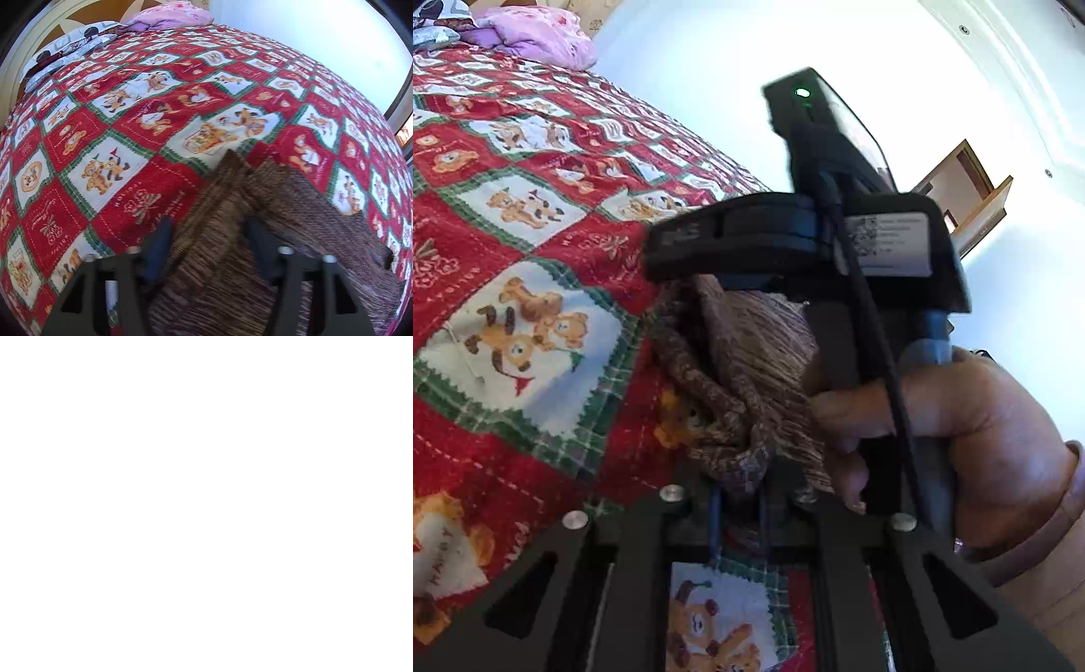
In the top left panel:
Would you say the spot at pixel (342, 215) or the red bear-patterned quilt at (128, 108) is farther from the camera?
the red bear-patterned quilt at (128, 108)
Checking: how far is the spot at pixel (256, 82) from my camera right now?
~26.0 centimetres
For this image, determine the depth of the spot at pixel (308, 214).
~11.5 centimetres
